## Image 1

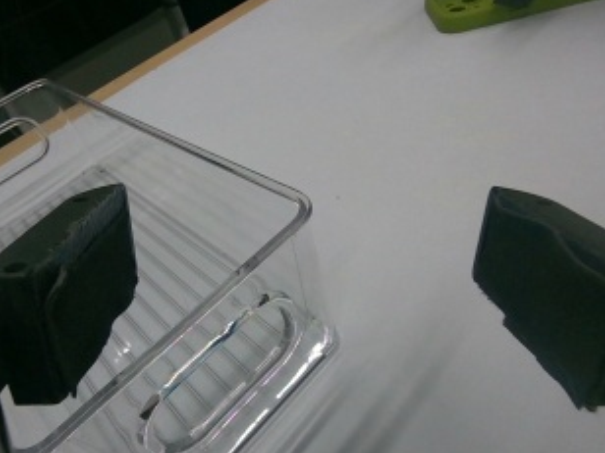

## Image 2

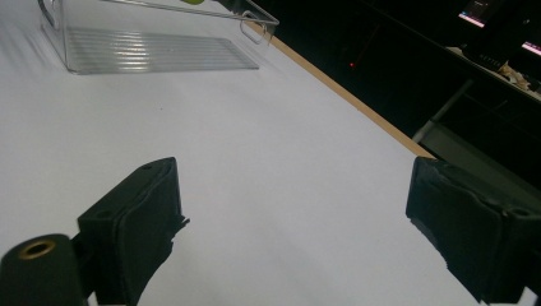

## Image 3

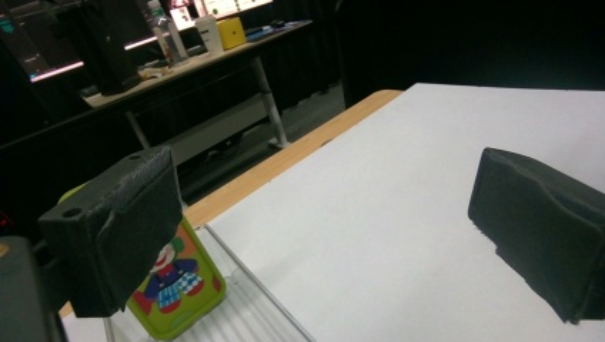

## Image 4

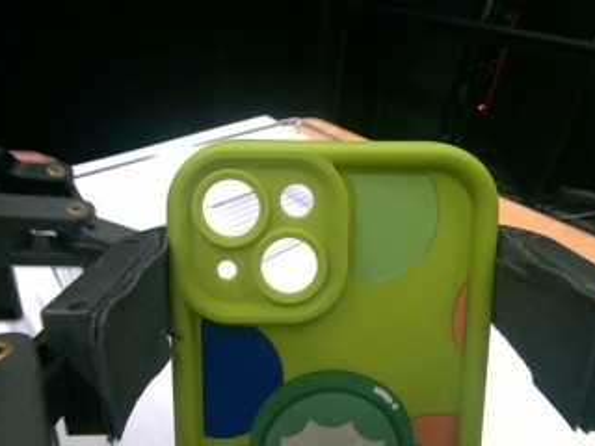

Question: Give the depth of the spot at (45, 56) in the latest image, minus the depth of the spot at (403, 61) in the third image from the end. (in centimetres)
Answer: -81.5 cm

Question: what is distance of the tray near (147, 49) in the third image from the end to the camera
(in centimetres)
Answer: 34.2 cm

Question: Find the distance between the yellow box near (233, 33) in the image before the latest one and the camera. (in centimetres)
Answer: 129.3 cm

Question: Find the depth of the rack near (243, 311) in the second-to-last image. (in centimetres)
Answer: 28.5 cm

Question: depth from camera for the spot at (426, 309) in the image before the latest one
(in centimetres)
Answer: 24.5 cm

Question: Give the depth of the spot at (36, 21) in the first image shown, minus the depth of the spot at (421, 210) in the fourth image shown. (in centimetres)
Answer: 135.9 cm

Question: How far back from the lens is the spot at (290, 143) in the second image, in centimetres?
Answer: 31.1 cm

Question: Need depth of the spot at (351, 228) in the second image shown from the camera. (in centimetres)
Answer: 25.0 cm

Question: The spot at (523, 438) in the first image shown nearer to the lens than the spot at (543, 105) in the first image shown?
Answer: Yes

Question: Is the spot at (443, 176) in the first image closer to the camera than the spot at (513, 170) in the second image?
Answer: Yes

